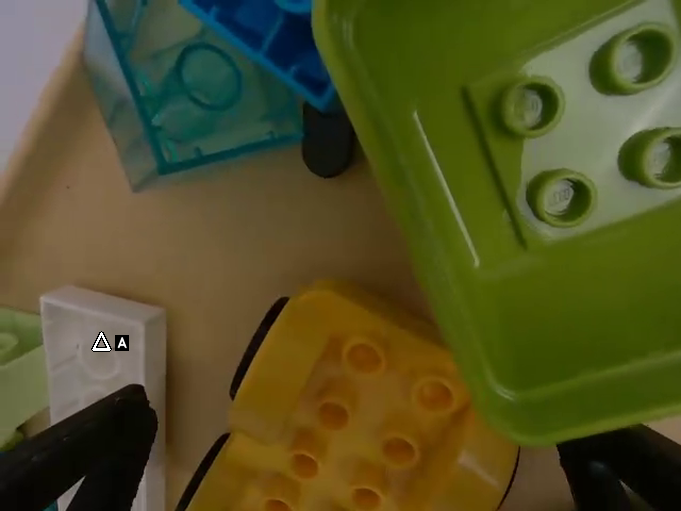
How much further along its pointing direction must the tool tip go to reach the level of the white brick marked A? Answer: Around 0.020 m forward.
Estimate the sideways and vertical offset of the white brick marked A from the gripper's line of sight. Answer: The move is 0.067 m left and 0.004 m up.
